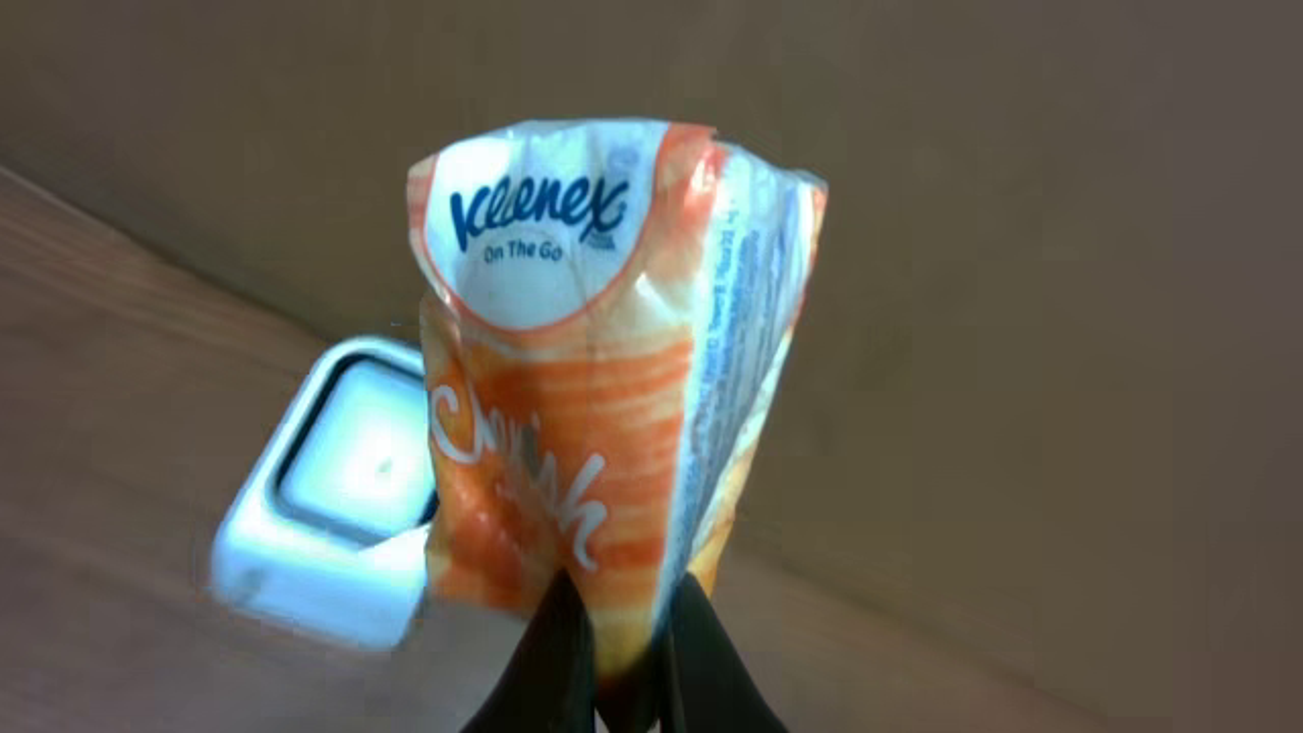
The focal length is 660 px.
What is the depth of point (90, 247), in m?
0.401
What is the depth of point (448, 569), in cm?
9.7
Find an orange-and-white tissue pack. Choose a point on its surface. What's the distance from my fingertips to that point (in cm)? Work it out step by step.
Where the fingertips would meet: pixel (643, 606), depth ≈ 9.5 cm
Orange-and-white tissue pack: pixel (613, 235), depth ≈ 7.6 cm
Ahead = object depth − fingertip depth = 7.6 − 9.5 = -1.9 cm
Right of the fingertips ≈ -0.3 cm
Down from the fingertips ≈ -5.0 cm
Straight-line distance = √(ahead² + right² + down²) = √((-1.9)² + (-0.3)² + (-5.0)²) = 5.4 cm
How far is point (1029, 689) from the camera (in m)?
0.446
